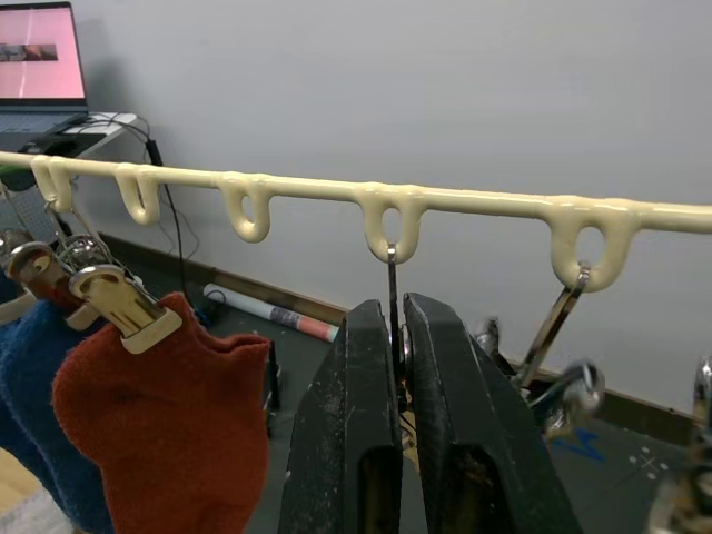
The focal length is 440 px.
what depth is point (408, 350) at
approx. 0.091 meters
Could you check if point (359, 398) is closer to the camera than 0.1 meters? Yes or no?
yes
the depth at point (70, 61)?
approx. 0.967 meters
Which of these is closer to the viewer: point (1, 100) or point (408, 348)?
point (408, 348)
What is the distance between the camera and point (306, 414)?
approx. 0.068 meters
